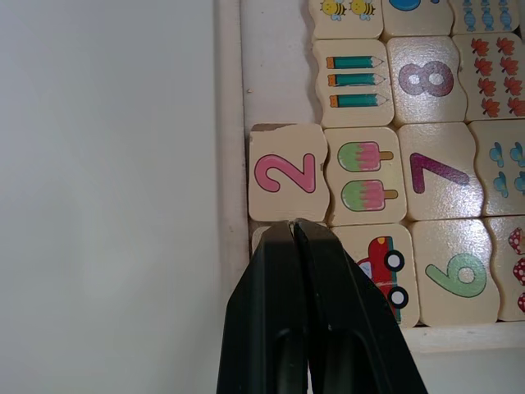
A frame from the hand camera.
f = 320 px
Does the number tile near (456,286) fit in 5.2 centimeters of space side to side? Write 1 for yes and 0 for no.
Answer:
1
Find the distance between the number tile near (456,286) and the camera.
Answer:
10.7 centimeters
